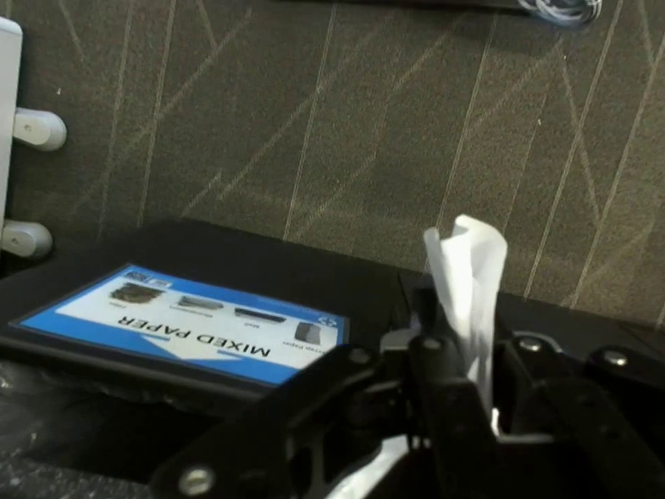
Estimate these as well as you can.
Is point (463, 92) located more distant from the camera compared to point (294, 330)? True or false?
=> True.
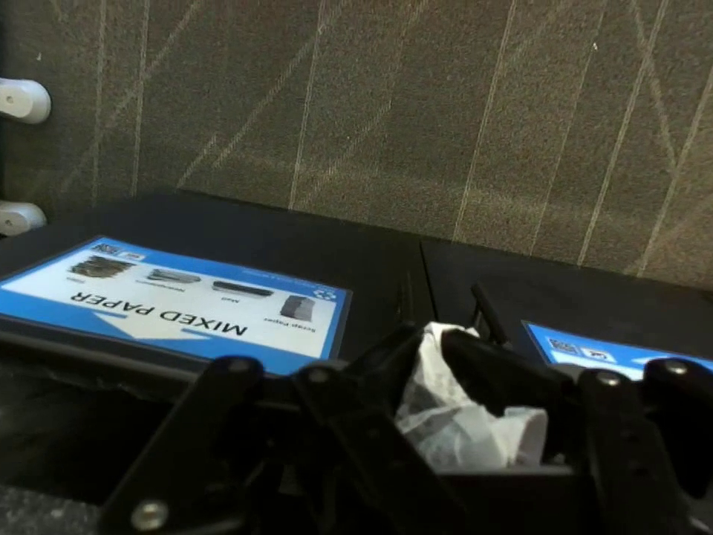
Is point (287, 406) located more distant from the camera compared to point (642, 227)? True or false?
=> False.
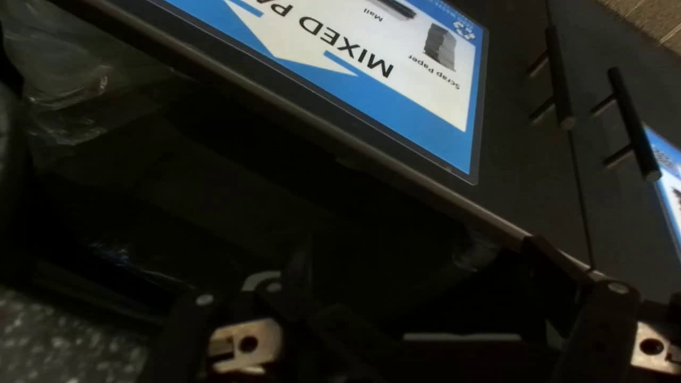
Is point (61, 48) located more distant from the camera compared to point (630, 173)? True or false?
=> False.
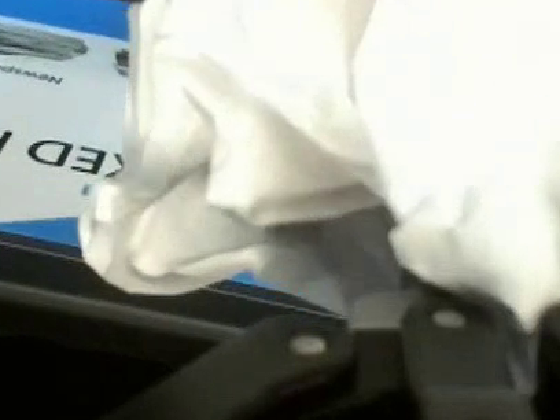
Is point (78, 341) located more distant from the camera compared to point (433, 177)? True or false?
=> True.
